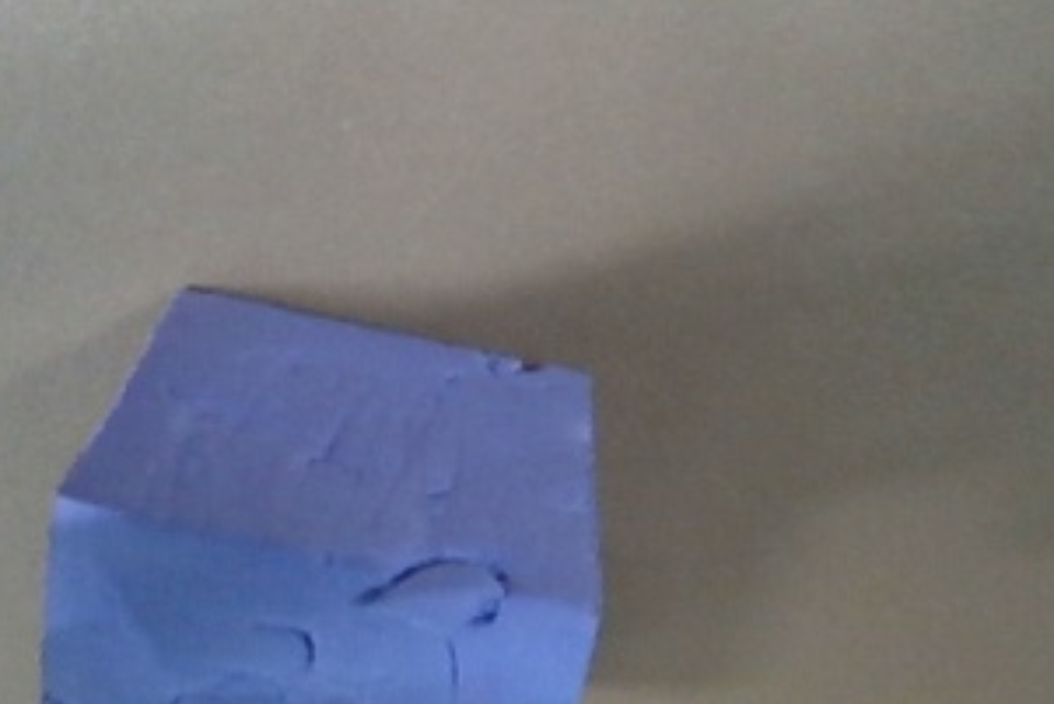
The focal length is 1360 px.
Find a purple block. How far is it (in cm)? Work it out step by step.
Position in the image: (323, 625)
Opposite edges: (43, 567), (582, 689)
Size in pixels = √((582 − 43)² + (689 − 567)²) = 553 px
True size ≈ 6.0 cm
Depth = focal length × true size / size in pixels = 1360 × 6.0 / 553 = 14.8 cm
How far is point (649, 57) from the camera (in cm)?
18.0
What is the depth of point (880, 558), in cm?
20.8
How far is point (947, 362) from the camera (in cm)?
19.4
